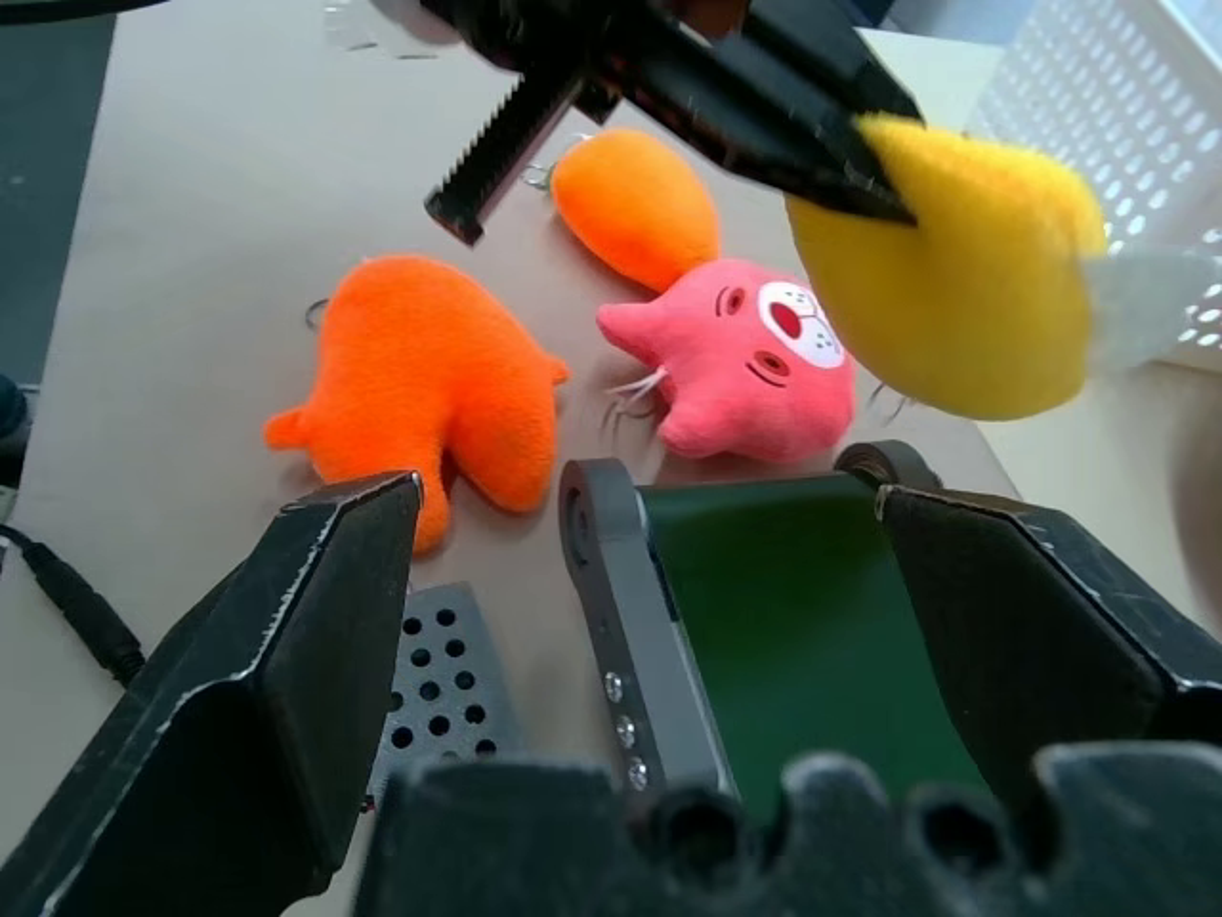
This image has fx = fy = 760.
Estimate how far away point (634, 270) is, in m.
0.348
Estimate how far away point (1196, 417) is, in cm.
40.1
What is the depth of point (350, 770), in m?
0.072
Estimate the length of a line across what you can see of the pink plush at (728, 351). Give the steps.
Physical size ≈ 8.9 cm
Edges: (685, 275), (791, 461)
Size in the image = √((791 − 685)² + (461 − 275)²) = 214 px
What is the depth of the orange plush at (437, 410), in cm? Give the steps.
Physical size ≈ 9.7 cm
Edges: (321, 328), (545, 487)
Size in the image = √((545 − 321)² + (487 − 328)²) = 275 px
Distance = focal length × physical size ÷ size in the image = 760 × 9.7 ÷ 275 = 26.8 cm
